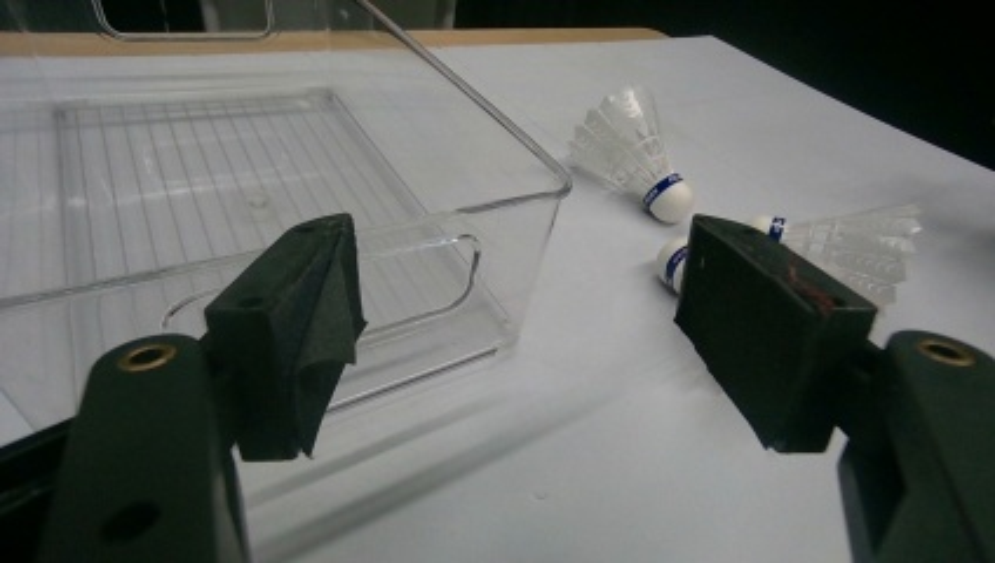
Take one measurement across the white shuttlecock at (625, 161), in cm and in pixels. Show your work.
Physical size ~ 6.9 cm
Endpoints: (601, 103), (647, 211)
Apparent size = sqrt((647 - 601)**2 + (211 - 103)**2) = 117 px
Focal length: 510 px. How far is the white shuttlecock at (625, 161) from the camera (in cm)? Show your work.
Depth = focal length * physical size / apparent size = 510 * 6.9 / 117 = 30.1 cm
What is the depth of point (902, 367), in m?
0.066
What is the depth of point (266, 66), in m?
0.370
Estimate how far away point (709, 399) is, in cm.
20.8
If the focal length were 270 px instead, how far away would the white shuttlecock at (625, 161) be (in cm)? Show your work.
Depth = focal length * physical size / apparent size = 270 * 6.9 / 117 = 15.9 cm
